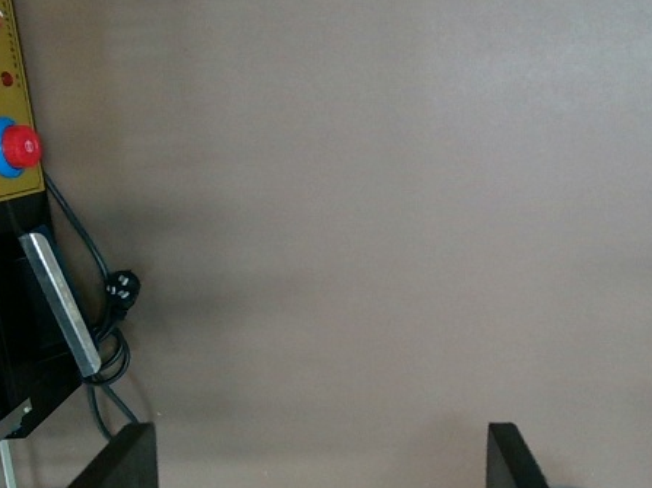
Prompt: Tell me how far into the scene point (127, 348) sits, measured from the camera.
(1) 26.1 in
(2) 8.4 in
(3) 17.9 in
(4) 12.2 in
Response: 1

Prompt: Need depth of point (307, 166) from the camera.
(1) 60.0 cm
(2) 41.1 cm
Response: 1

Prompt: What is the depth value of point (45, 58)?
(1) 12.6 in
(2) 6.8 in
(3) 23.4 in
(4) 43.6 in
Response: 3

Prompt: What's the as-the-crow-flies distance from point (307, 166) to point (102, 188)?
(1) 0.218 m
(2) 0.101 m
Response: 1

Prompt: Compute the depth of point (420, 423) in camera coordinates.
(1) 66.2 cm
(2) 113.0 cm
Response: 1

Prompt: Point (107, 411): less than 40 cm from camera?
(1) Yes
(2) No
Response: 2

